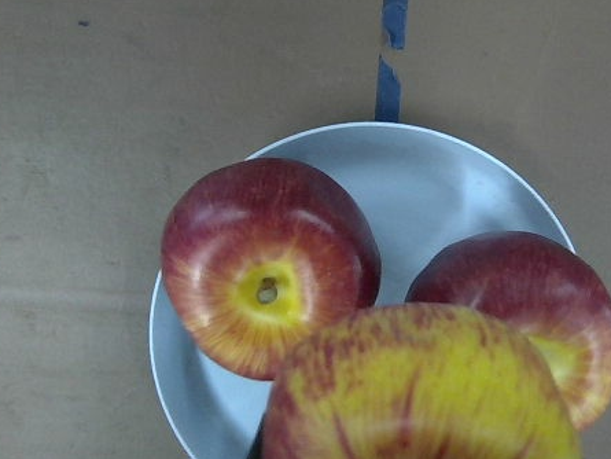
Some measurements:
quick q: the surface at (446,69) under 200 mm from the cam? Answer yes or no. Answer: no
Let me know whether the surface at (578,151) is farther from the camera than 300 mm. Answer yes or no. Answer: no
camera to the surface at (387,444) distance pls
Answer in millimetres. A rough figure will do. Tell me briefly. Answer: Its depth is about 107 mm.
Camera-to-apple near (423,433) range (millimetres)? A rough figure will do. Tell me briefly. Answer: 107 mm, roughly.
The surface at (159,63) closer than the surface at (168,227)? Answer yes or no. Answer: no
